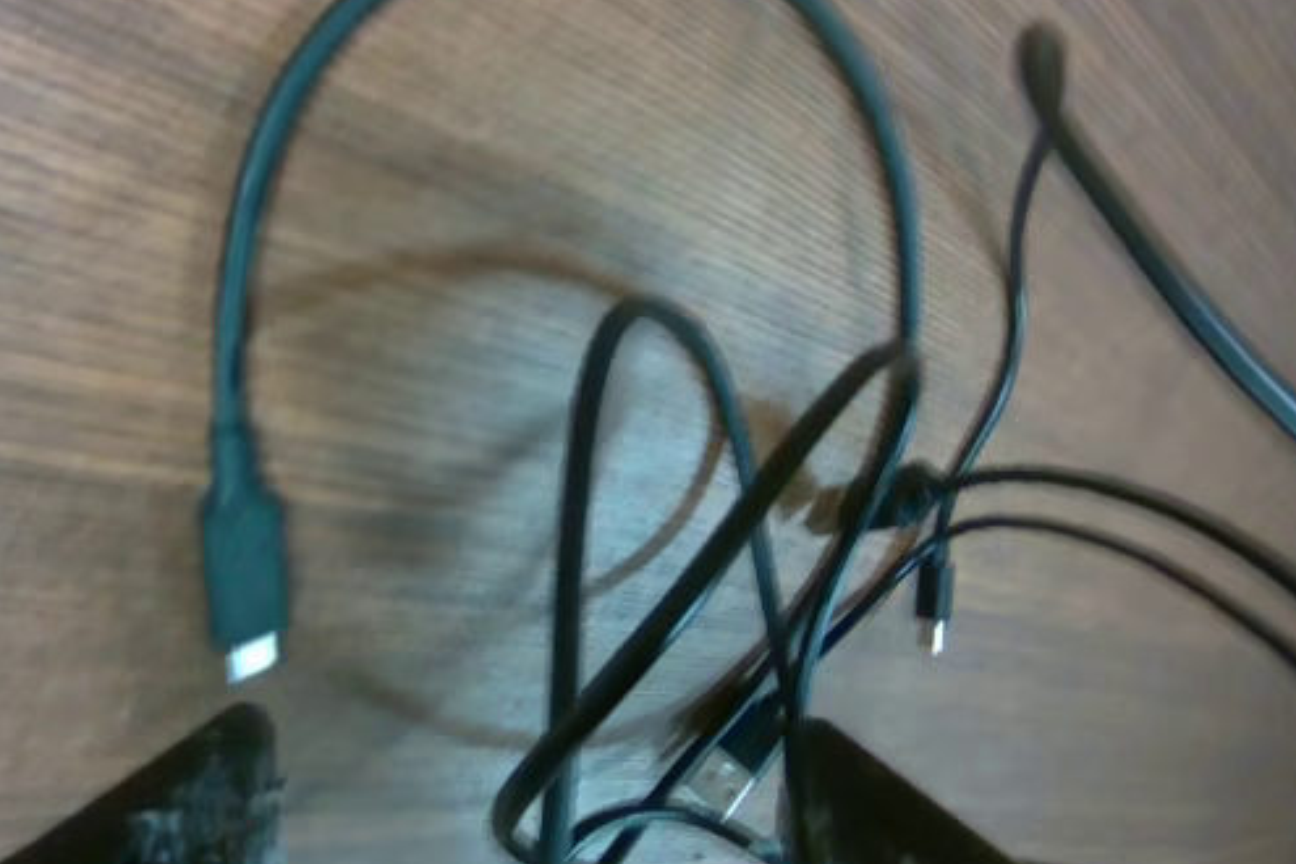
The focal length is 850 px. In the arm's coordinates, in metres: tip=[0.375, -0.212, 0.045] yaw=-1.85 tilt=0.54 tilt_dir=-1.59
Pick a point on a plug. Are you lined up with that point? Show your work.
Plug: at (244, 543)
Spot straight below the gripper: (358, 557)
Error right in the image ≈ -0.019 m
Error up in the image ≈ 0.008 m
Image right, in the arm's axes = (cos(yaw), sin(yaw)) = (cos(-1.85), sin(-1.85)) = (-0.276, -0.961)
Image up, in the arm's axes = (-sin(yaw), cos(yaw)) = (0.961, -0.276)
Move = error right · image right + error up · image up = -0.019 · (-0.276, -0.961) + 0.008 · (0.961, -0.276) = (0.013, 0.016) m
New position = tip + move = (0.375, -0.212) + (0.013, 0.016) = (0.388, -0.196) m
Length of the move = √(0.013² + 0.016²) = 0.021 m
Lined up (within 0.02 m)? 0.021 ≥ 0.02, so no
